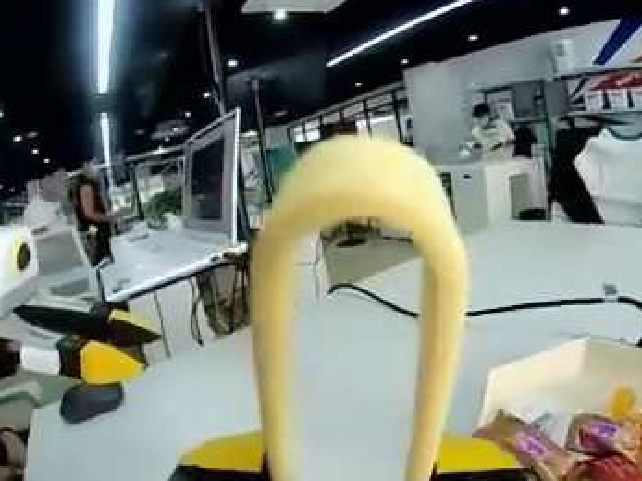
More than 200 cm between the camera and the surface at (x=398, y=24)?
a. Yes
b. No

a.

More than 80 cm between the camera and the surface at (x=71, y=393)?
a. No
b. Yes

a.

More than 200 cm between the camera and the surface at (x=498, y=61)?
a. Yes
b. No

a.

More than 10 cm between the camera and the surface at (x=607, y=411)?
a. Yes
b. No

a.

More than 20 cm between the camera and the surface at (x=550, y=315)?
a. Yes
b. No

a.

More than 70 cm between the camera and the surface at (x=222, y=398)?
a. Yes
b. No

b.

